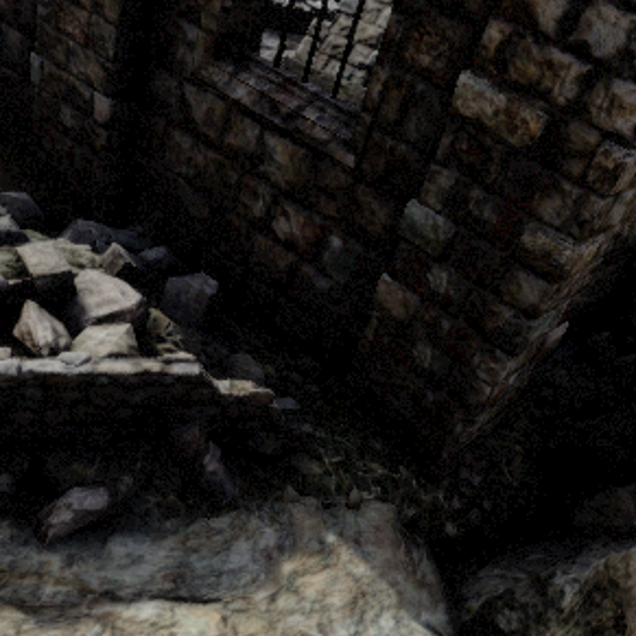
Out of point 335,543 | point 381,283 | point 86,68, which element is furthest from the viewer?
point 86,68

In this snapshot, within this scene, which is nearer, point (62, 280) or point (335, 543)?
point (335, 543)

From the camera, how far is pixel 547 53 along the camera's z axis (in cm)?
517

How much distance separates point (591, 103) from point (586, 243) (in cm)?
97

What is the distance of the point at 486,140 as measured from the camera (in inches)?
218

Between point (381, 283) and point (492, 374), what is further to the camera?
point (381, 283)

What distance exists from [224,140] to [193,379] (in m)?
3.16

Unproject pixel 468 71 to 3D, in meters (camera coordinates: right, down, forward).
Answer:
(1.06, -1.67, 5.52)

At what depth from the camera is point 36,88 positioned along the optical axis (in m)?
8.57

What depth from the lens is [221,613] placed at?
4614mm

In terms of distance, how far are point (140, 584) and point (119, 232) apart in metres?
4.13

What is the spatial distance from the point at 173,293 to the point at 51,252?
3.65ft

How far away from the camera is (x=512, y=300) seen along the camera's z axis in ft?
18.5

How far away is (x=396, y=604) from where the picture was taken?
17.2 feet

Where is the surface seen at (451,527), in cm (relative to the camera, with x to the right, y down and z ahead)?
(123, 197, 627)

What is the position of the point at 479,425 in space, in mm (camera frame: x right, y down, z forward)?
(1468, 1022, 6365)

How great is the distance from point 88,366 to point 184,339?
1.57m

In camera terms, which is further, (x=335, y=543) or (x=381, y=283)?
(x=381, y=283)

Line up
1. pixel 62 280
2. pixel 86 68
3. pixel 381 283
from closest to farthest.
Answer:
pixel 62 280 → pixel 381 283 → pixel 86 68

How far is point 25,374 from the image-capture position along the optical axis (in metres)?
4.66

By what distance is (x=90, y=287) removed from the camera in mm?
6076

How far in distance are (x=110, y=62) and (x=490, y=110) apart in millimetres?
4188

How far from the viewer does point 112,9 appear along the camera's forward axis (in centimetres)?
753
